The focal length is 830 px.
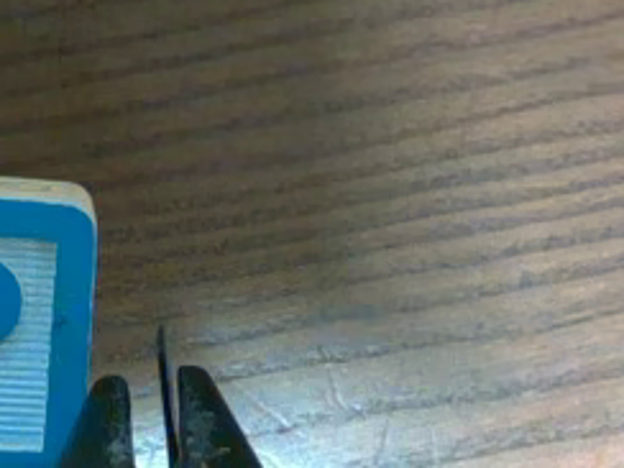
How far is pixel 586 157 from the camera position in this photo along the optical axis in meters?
0.13

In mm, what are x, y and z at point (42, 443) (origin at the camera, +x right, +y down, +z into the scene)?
(-28, 22, 85)

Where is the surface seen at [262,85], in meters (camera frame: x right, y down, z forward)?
(-0.007, -0.021, 0.118)

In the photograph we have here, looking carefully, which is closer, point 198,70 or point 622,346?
point 198,70

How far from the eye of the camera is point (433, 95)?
0.411 ft

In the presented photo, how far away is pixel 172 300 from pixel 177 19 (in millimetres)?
40

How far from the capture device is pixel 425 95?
0.410 feet

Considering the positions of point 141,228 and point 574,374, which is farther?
point 574,374

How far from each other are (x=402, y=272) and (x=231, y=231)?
0.03 metres

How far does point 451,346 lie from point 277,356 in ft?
0.09

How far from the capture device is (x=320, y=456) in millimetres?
128

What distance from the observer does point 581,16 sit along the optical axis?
0.426ft

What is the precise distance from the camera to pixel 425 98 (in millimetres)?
125

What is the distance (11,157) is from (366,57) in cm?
5.3

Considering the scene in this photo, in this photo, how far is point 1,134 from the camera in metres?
0.11

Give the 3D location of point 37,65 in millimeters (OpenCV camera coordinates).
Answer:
(-38, -23, 109)

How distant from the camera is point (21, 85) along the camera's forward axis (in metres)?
0.11

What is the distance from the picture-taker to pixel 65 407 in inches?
3.36

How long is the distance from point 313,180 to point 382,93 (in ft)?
0.05

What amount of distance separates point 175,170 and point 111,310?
22mm
